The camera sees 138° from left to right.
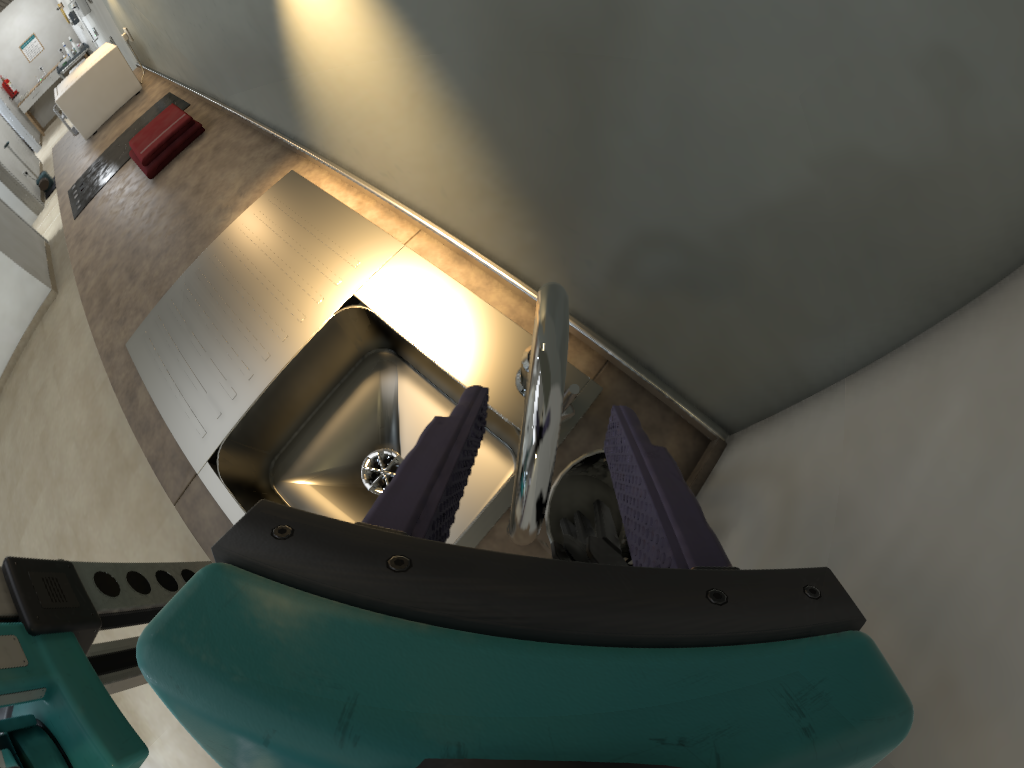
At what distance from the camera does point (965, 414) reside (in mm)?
129

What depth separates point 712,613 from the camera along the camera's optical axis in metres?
0.062

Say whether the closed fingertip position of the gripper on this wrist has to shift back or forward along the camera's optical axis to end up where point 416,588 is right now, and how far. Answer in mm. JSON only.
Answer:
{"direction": "back", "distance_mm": 144}

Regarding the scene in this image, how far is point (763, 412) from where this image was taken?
1.395 feet

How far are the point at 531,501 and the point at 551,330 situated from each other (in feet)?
0.341

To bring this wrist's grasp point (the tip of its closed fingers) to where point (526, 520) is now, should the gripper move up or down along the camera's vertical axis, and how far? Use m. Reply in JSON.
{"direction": "down", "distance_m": 0.070}

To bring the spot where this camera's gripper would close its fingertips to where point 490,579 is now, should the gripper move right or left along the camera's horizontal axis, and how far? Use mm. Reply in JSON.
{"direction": "left", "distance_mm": 21}

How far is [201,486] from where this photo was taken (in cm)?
50.4

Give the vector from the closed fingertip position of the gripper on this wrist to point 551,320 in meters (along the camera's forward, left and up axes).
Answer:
(0.053, -0.007, 0.056)

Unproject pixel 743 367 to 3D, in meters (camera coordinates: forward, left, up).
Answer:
(0.396, -0.241, 0.017)

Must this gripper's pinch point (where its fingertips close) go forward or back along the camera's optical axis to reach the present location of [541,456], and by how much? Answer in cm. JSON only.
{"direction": "forward", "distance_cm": 3.3}

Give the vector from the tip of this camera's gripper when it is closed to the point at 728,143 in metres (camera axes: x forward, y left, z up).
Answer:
(0.018, -0.126, 0.177)

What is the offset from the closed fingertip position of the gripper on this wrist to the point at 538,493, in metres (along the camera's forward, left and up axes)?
(0.041, 0.002, -0.048)

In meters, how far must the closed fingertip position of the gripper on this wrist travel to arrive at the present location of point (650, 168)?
0.222

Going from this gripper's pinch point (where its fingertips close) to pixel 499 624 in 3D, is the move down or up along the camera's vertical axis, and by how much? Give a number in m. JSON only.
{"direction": "down", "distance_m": 0.020}

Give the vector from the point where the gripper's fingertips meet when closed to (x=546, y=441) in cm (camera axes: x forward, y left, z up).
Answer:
(3.3, -0.2, -1.6)

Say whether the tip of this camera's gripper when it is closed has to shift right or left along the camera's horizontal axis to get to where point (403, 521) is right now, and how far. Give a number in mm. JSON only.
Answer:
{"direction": "left", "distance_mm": 44}

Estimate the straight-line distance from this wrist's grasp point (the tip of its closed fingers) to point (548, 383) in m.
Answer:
0.039
